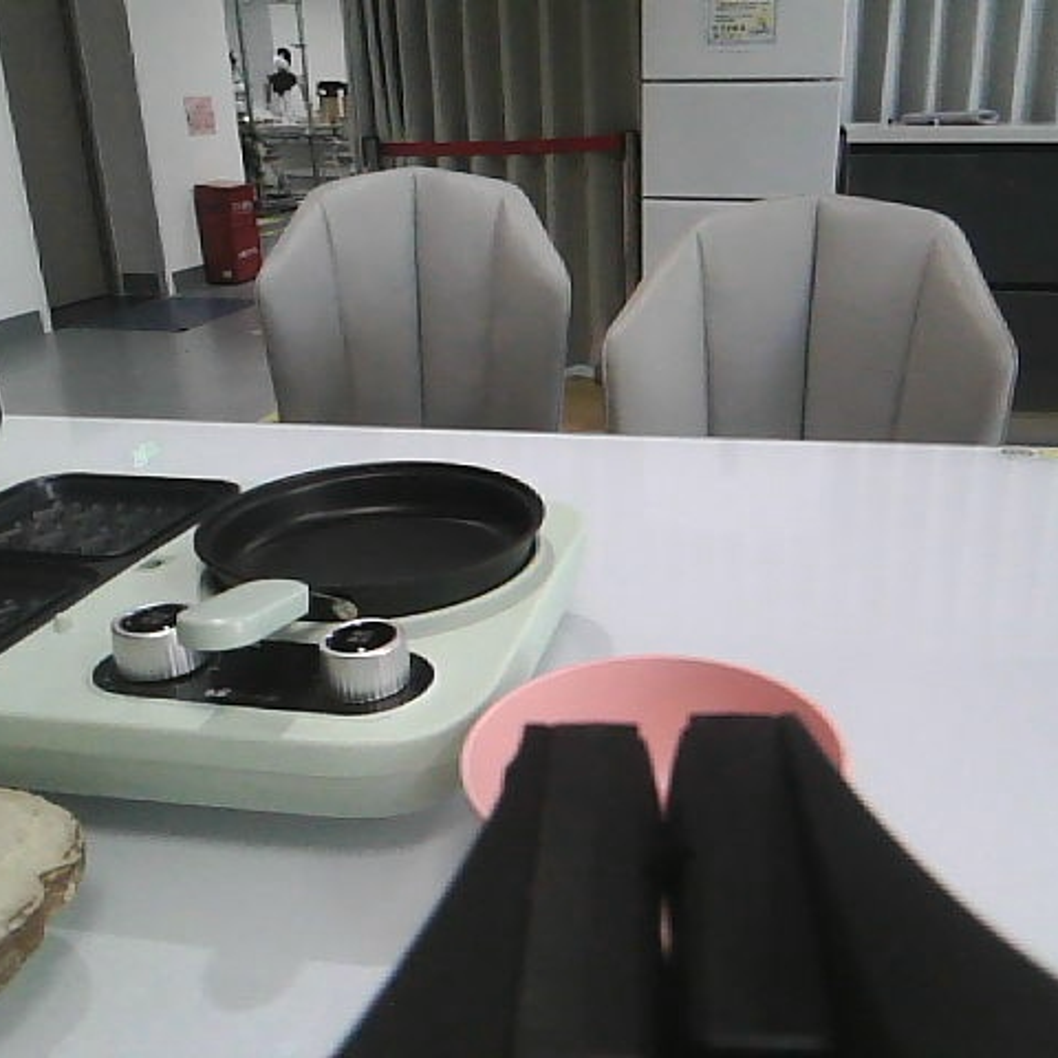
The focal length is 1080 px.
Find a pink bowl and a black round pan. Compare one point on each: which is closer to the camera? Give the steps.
Pink bowl: at (646, 693), depth ≈ 42.8 cm
Black round pan: at (395, 538), depth ≈ 56.2 cm
Depths: 42.8 < 56.2
Closer to the camera: pink bowl
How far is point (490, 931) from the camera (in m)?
0.08
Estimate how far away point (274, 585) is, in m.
0.42
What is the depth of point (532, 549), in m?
0.53
